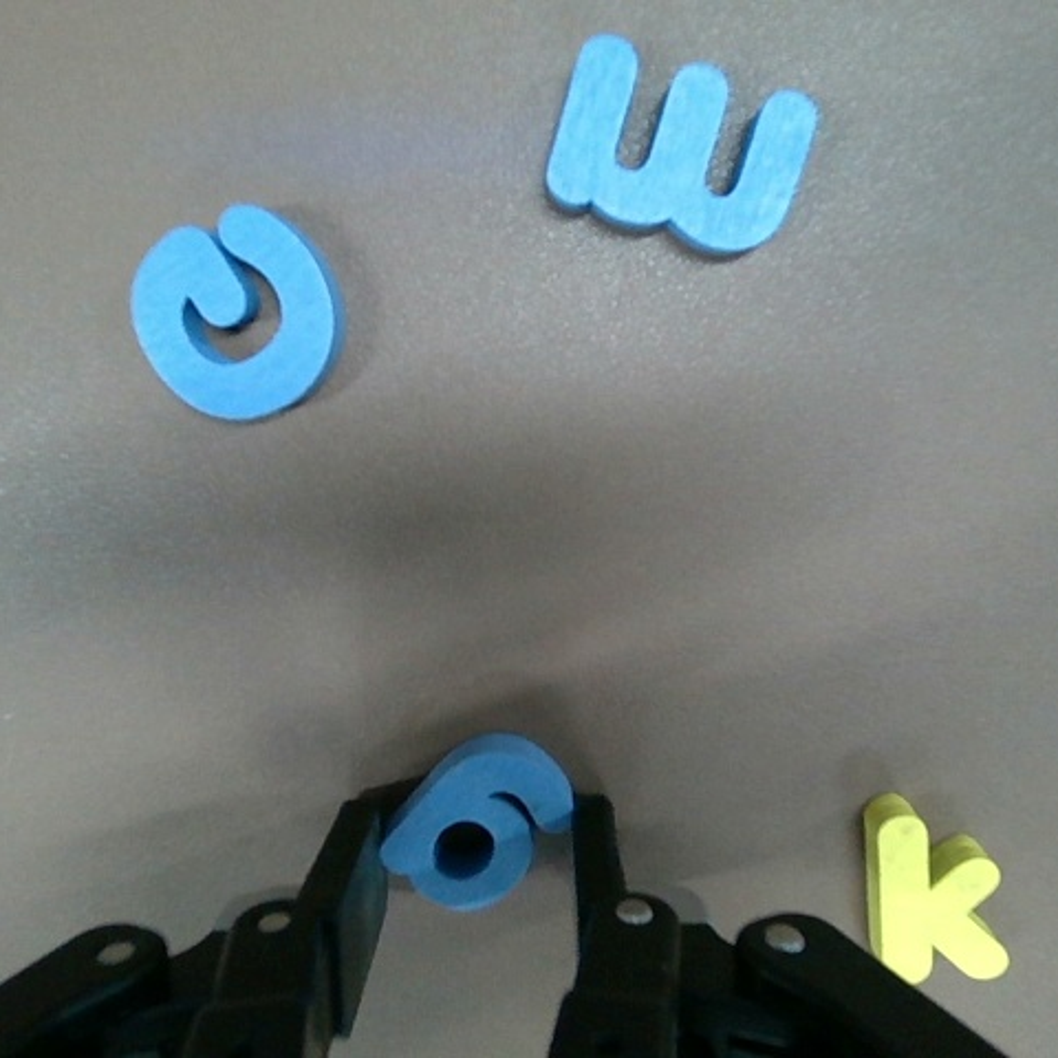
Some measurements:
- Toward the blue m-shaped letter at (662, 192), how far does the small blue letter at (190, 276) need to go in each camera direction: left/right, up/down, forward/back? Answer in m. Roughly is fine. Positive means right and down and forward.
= [+0.07, -0.01, +0.00]
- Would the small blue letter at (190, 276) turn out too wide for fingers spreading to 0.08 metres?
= no
